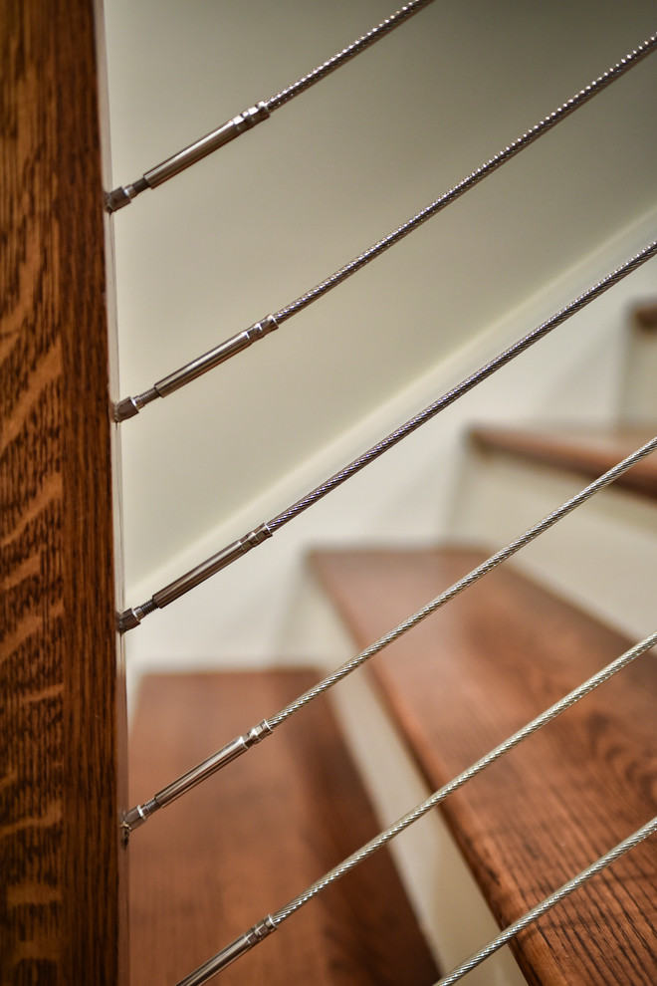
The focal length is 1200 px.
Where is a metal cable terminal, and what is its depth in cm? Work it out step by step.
Location: (196, 369)
Edge pixels: (114, 416), (276, 319)
Size in pixels = sqrt((276 - 114)^2 + (416 - 319)^2) = 189 px
Physical size: about 10.5 cm
Distance from the camera = focal length * physical size / size in pixels = 1200 * 10.5 / 189 = 66.7 cm
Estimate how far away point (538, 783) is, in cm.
87.2
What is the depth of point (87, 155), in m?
0.625
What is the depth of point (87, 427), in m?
0.639
